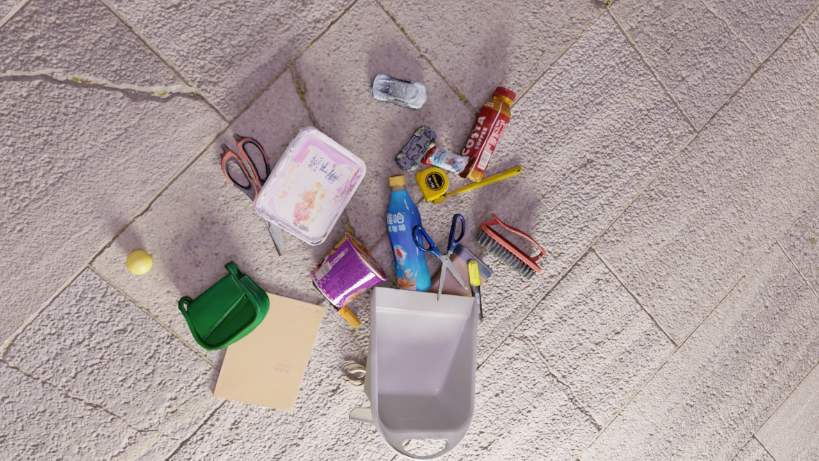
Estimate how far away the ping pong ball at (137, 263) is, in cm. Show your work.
Edge pixels: (125, 262), (153, 262)
Actual size: about 4.6 cm
Size in pixels = 153 - 125 = 28 px
Focal length: about 590 px
Distance from the camera = focal length * actual size / size in pixels = 590 * 4.6 / 28 = 96.9 cm
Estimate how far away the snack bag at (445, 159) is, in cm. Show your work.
Edge pixels: (425, 153), (466, 167)
Actual size: about 7.8 cm
Size in pixels = sqrt((466 - 425)^2 + (167 - 153)^2) = 43 px
Distance from the camera = focal length * actual size / size in pixels = 590 * 7.8 / 43 = 107.0 cm
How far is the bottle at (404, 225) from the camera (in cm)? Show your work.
Edge pixels: (397, 175), (415, 291)
Actual size: about 21.4 cm
Size in pixels = sqrt((415 - 397)^2 + (291 - 175)^2) = 117 px
Distance from the camera = focal length * actual size / size in pixels = 590 * 21.4 / 117 = 107.9 cm
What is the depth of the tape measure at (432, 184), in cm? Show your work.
Edge pixels: (431, 167), (431, 201)
Actual size: about 6.3 cm
Size in pixels = 201 - 167 = 34 px
Distance from the camera = focal length * actual size / size in pixels = 590 * 6.3 / 34 = 109.3 cm
